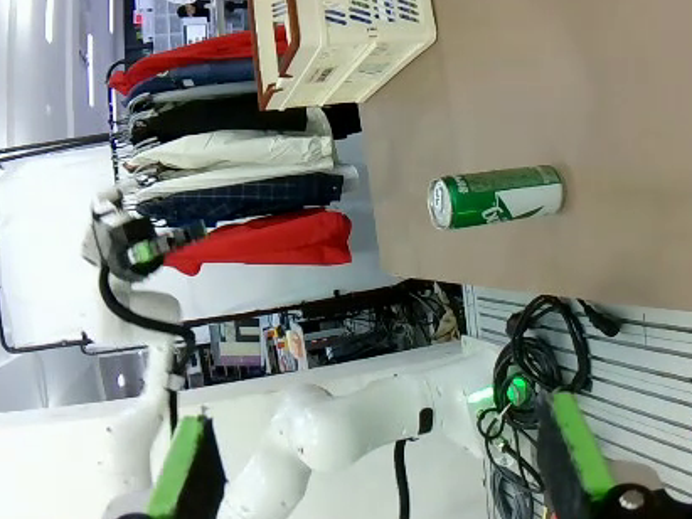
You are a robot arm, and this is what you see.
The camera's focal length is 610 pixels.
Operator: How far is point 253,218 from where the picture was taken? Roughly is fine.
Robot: 2.2 m.
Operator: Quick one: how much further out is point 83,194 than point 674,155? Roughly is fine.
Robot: 2.2 m.
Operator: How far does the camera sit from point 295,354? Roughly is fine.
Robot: 3.3 m.
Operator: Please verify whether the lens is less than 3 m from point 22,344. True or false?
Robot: True.
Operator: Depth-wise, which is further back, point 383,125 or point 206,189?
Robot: Point 206,189.
